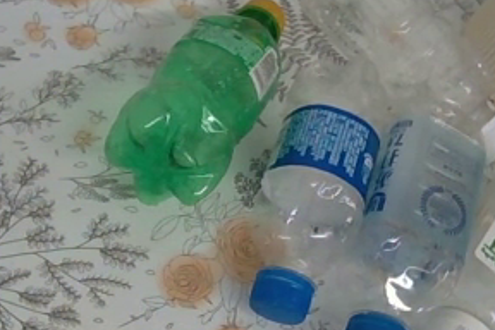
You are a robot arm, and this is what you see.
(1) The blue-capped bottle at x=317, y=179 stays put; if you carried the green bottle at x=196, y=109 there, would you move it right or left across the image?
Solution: Right
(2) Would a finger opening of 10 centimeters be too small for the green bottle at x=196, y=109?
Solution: No
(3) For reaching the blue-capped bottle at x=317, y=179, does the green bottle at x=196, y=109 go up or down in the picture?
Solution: Down
